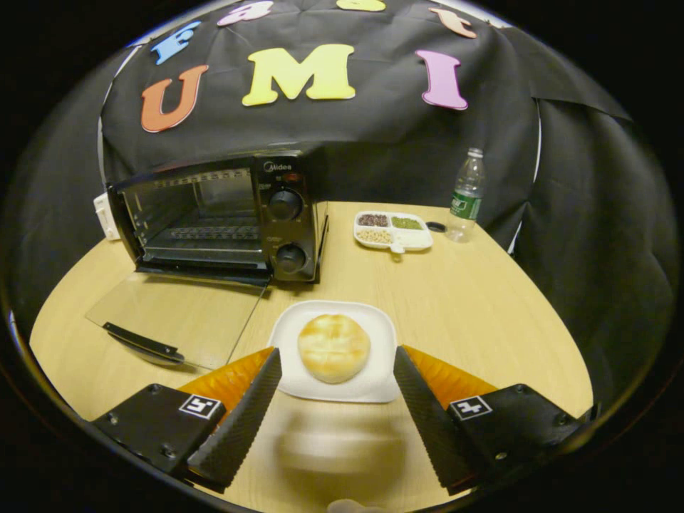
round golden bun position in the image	(333,348)
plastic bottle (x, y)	(467,192)
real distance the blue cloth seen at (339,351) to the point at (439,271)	No blue cloth visible.
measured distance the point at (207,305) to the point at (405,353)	27.9 cm.
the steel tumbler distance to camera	Not found.
